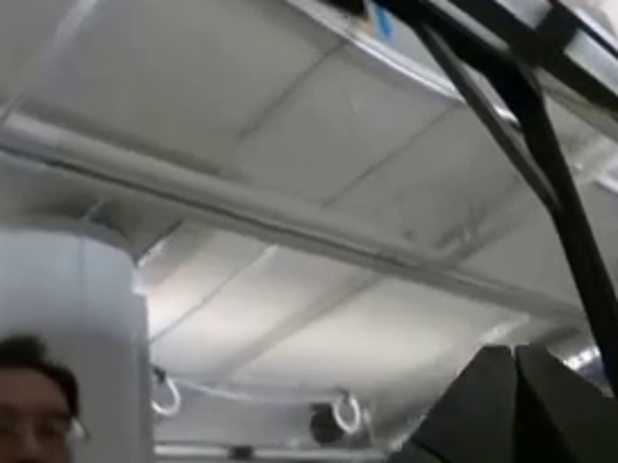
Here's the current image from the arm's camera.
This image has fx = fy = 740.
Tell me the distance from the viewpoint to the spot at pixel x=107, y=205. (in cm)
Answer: 338 centimetres.
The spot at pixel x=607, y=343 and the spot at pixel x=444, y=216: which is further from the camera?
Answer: The spot at pixel x=444, y=216.
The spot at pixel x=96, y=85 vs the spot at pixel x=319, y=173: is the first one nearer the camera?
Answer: Yes.
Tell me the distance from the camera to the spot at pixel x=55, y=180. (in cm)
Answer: 293 centimetres.
